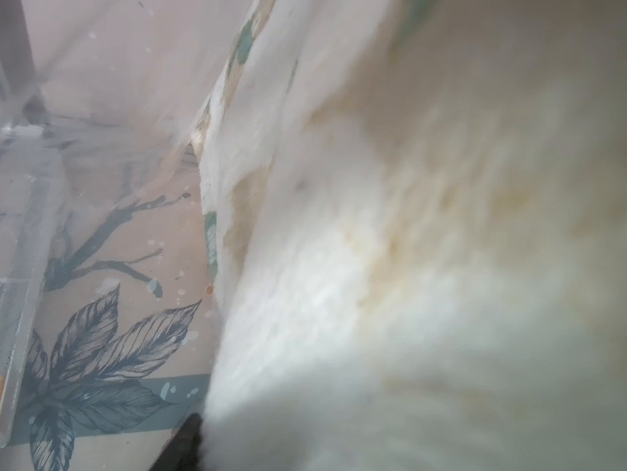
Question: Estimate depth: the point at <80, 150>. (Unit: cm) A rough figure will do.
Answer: I'd say 65 centimetres.

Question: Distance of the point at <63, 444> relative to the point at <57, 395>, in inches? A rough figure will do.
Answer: About 3 inches, straight-line.

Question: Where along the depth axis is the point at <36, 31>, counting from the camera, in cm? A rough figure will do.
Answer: Roughly 49 centimetres from the viewpoint.

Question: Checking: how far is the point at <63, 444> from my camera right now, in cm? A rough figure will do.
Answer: Roughly 50 centimetres.

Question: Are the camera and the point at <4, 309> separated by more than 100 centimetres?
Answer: no

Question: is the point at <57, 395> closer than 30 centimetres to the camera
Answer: no

